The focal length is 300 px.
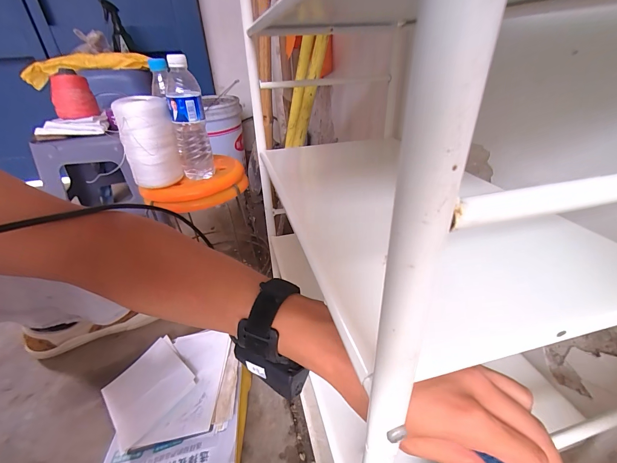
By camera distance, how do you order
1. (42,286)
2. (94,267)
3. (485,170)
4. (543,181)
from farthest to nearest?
1. (42,286)
2. (485,170)
3. (543,181)
4. (94,267)

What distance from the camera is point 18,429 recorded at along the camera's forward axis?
1.611 ft

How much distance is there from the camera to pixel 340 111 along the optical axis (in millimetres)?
869

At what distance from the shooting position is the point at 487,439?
177 millimetres

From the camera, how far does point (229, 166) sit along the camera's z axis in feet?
2.242

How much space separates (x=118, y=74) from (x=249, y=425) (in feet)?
3.916

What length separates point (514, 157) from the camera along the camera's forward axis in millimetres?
343

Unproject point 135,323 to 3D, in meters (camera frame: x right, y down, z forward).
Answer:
(-0.374, 0.198, 0.652)

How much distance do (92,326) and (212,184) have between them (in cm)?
38.9

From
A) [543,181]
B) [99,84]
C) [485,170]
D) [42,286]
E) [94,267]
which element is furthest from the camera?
[99,84]

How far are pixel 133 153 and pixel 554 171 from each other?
0.636m

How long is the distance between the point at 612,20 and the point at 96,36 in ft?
4.729

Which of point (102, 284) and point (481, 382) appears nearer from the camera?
point (481, 382)

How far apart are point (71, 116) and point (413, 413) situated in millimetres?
1073

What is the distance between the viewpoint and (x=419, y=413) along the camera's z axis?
19.2 centimetres

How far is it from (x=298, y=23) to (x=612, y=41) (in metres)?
0.331

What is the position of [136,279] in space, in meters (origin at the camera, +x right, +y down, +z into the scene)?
(-0.148, 0.041, 0.259)

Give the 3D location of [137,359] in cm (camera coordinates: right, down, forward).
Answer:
(-32.9, 24.7, 58.2)

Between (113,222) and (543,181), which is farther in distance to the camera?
(543,181)

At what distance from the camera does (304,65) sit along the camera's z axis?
0.745 metres

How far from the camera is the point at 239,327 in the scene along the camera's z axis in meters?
0.243

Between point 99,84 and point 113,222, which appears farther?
point 99,84

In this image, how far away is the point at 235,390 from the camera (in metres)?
0.467
